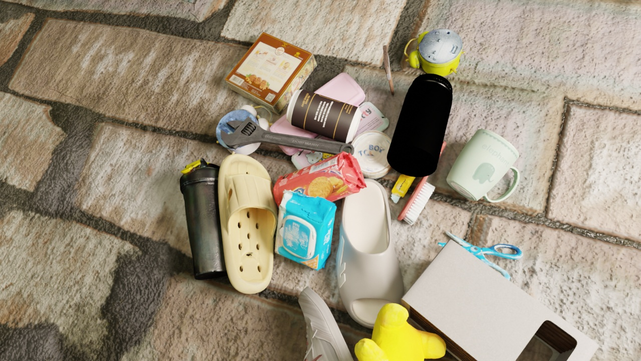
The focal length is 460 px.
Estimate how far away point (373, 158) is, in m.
0.831
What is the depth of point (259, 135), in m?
0.859
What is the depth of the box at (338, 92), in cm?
90.8
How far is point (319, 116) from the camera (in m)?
0.822
